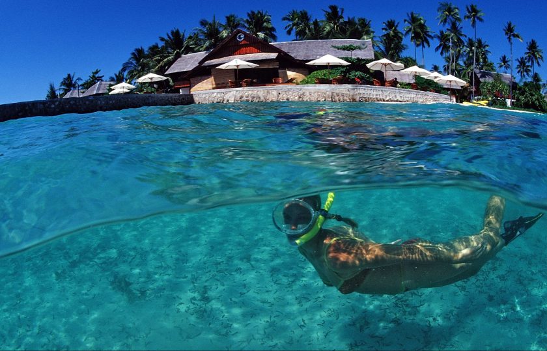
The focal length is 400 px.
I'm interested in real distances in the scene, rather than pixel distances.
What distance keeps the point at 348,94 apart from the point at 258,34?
116ft

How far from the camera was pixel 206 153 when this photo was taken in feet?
21.9

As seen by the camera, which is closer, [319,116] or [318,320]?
[318,320]

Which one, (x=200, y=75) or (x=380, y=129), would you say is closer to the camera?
(x=380, y=129)

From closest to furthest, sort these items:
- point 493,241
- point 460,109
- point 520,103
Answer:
point 493,241
point 460,109
point 520,103

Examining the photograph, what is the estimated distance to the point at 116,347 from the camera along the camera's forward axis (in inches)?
163

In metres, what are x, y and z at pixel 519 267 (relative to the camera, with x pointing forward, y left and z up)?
(6.07, -3.74, -1.40)

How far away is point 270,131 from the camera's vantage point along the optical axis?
860 centimetres

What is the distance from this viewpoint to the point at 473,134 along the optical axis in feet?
27.6

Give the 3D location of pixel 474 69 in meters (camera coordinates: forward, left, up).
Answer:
(54.94, -27.67, 14.62)

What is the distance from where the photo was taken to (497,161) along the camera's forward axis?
6.37 m

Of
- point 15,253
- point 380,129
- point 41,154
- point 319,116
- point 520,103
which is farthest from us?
point 520,103

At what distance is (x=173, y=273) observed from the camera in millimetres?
5582

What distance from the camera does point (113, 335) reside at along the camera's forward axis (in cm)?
430

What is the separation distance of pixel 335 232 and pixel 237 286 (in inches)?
77.8

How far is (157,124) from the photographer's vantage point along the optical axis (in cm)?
975

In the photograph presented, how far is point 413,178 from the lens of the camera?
20.4ft

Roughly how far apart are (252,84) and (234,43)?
8.33 metres

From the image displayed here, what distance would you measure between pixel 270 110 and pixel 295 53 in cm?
2351

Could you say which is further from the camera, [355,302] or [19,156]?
[19,156]

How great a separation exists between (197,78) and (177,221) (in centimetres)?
3147

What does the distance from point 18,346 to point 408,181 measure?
553 centimetres

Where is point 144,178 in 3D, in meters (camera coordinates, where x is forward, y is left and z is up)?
(5.79, 1.87, -0.05)
